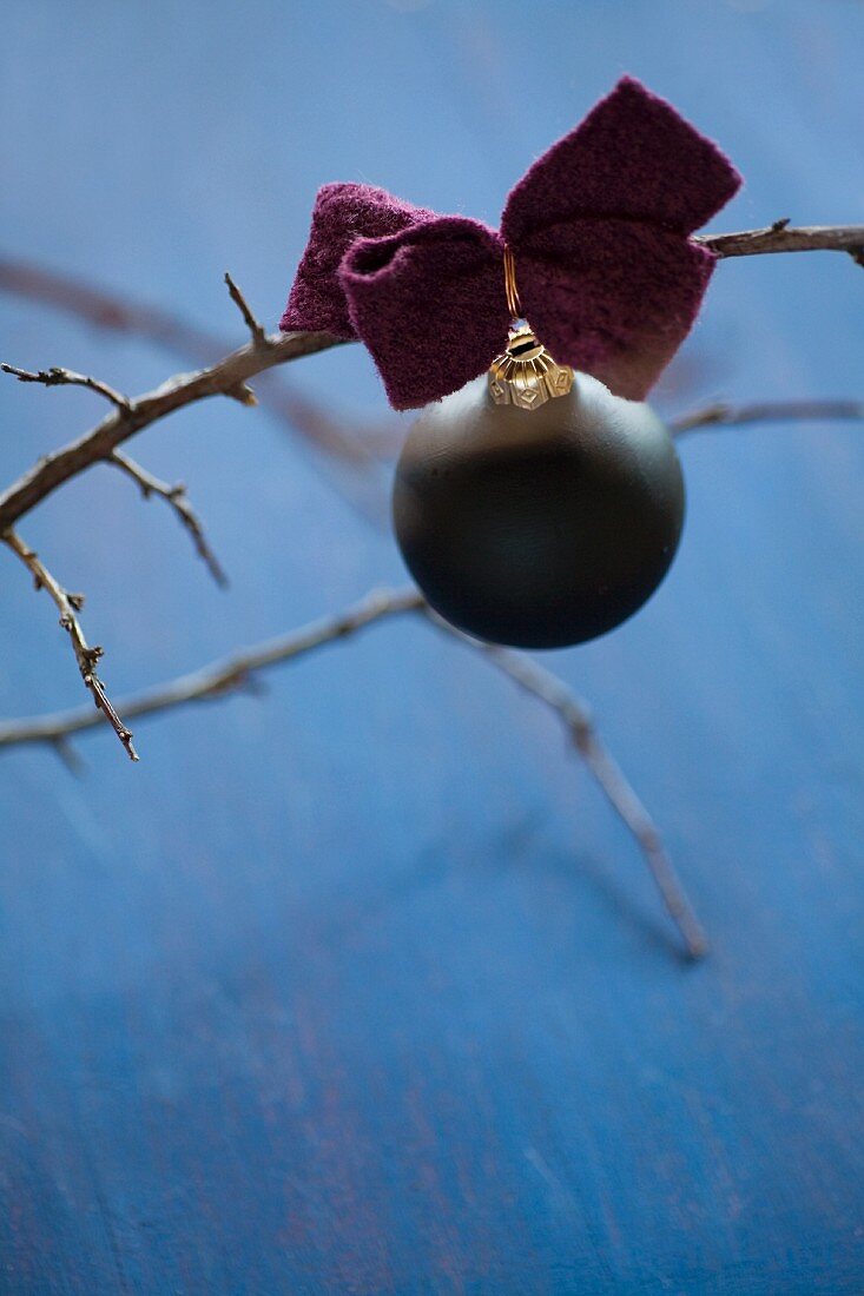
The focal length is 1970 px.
- need width of the glossy sphere ornament
No need to be exact.
- 62 millimetres
- Estimate the physical length of the purple felt bow from the picture. No need to be exact.
- 92 millimetres
- Is the breadth of the gold ornament cap smaller than 30 millimetres?
- yes
